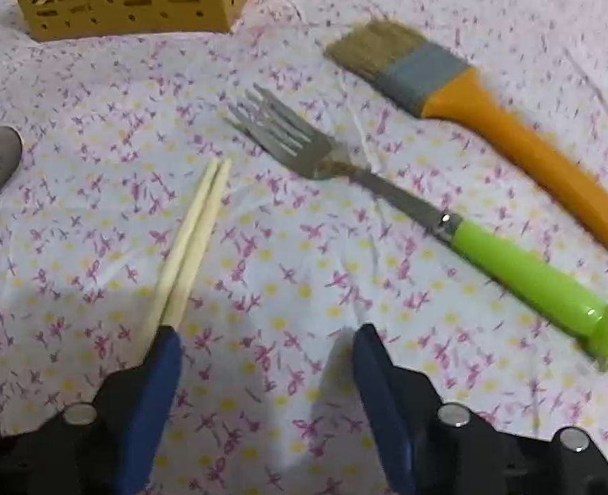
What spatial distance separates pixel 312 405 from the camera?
122mm

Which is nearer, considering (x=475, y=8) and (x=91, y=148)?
(x=91, y=148)

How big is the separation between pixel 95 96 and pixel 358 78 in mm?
134

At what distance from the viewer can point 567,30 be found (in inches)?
8.38

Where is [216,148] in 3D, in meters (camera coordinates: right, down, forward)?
(-0.036, -0.041, 0.171)

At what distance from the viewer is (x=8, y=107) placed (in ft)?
0.638

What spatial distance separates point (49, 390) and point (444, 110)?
0.190 metres

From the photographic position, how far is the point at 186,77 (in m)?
0.194

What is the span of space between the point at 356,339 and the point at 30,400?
113mm

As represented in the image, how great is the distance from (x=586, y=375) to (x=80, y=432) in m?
0.149

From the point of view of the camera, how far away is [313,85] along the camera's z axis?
188 millimetres

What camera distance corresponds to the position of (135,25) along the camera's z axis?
21.8cm

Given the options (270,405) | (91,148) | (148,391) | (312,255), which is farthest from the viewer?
(91,148)

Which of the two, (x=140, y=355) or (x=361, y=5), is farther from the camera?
(x=361, y=5)

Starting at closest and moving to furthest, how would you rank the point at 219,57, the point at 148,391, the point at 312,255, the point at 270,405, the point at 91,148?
the point at 148,391, the point at 270,405, the point at 312,255, the point at 91,148, the point at 219,57

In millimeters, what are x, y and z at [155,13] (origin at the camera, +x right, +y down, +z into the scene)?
(-84, -135, 210)

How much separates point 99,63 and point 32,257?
0.126m

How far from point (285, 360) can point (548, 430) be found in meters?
0.090

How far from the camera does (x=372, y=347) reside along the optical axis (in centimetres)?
11.0

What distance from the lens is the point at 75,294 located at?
0.140 meters

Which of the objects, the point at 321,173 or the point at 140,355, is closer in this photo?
the point at 140,355

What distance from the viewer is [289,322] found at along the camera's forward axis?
13.5 centimetres

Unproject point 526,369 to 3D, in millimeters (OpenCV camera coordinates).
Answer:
(74, 41, 123)
